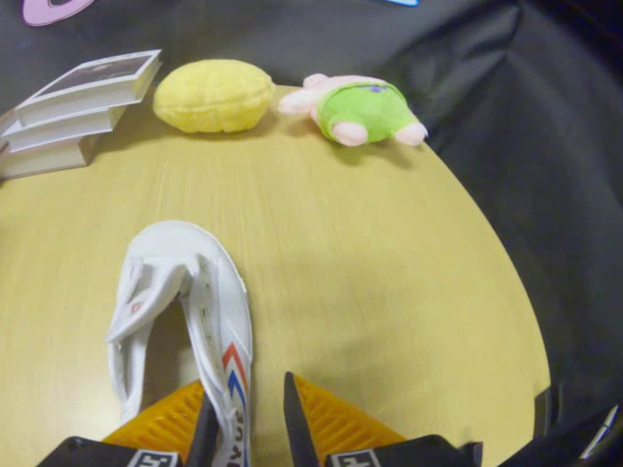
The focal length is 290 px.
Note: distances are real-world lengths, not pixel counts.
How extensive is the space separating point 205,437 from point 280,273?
0.175 m

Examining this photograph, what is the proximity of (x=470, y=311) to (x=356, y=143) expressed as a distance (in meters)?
0.274

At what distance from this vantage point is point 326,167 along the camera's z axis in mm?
388

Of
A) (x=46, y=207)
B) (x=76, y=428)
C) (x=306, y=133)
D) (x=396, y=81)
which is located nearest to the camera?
(x=76, y=428)

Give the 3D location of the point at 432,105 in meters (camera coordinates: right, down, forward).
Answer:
(0.401, -0.474, 0.786)

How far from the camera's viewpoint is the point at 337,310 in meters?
0.231

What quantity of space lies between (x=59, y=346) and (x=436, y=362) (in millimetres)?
317

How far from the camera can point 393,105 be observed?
1.194 feet

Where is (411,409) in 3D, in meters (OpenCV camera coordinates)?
(0.088, 0.154, 0.181)

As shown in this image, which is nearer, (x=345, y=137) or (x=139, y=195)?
(x=139, y=195)

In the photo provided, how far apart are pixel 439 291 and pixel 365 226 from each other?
11.4cm

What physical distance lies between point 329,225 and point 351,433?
0.787 feet

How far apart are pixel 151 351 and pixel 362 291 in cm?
18.3

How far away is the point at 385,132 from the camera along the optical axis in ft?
1.268

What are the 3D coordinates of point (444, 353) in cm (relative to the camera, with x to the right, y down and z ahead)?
(12.9, 12.0, 23.0)

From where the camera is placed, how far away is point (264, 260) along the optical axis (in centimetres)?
24.8

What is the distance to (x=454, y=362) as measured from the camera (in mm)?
225

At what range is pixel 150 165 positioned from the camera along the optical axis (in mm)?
314

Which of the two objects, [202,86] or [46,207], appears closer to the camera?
[46,207]

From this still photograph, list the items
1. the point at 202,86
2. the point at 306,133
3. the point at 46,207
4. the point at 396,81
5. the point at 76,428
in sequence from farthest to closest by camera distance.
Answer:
the point at 396,81, the point at 306,133, the point at 202,86, the point at 46,207, the point at 76,428

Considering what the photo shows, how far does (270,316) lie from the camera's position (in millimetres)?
210

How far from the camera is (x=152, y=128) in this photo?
1.255ft

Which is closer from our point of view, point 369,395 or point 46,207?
point 369,395
